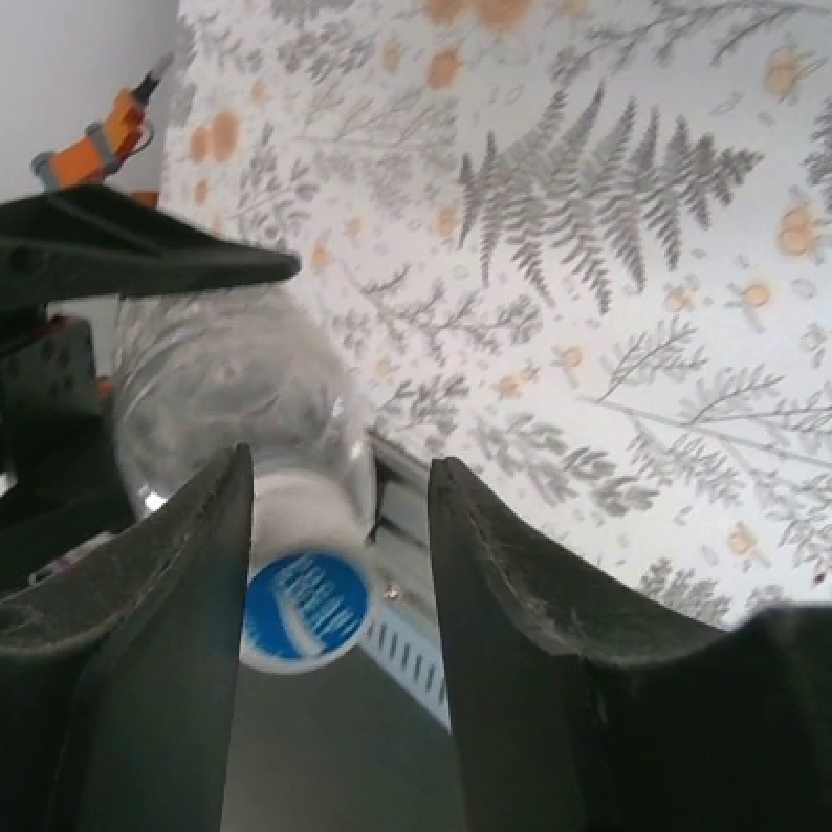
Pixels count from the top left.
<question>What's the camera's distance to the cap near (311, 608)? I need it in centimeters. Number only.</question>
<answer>15.1</answer>
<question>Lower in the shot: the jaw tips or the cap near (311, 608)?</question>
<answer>the cap near (311, 608)</answer>
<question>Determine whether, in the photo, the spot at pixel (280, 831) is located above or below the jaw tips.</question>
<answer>below</answer>
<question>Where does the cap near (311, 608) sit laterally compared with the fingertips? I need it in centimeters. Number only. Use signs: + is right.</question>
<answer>-0.5</answer>
